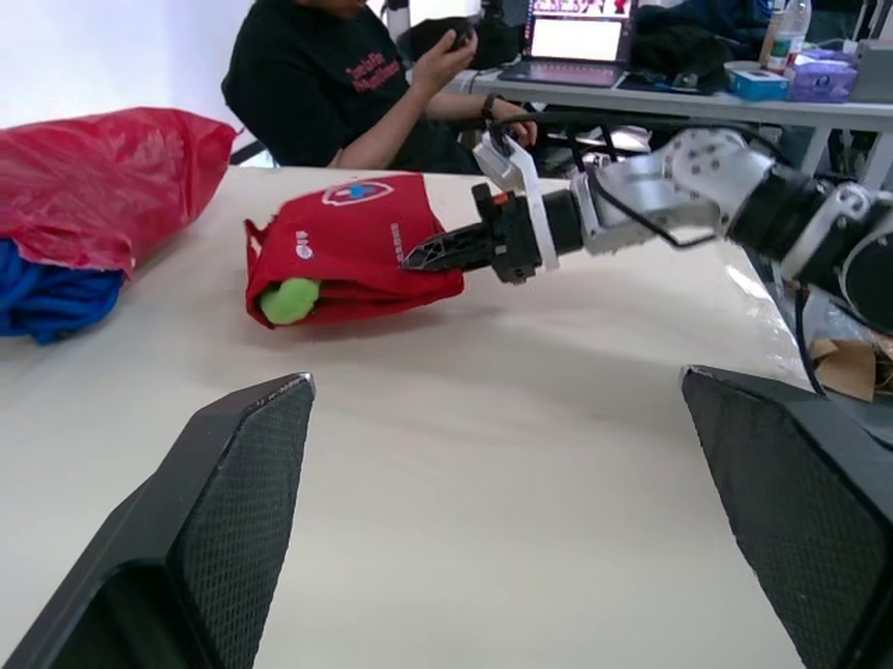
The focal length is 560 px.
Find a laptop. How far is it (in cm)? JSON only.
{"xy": [578, 41], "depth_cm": 126.0}
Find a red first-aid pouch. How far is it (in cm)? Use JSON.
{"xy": [345, 236], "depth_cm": 42.0}
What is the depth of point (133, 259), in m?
0.467
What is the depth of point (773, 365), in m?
0.392
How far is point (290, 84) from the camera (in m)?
0.893
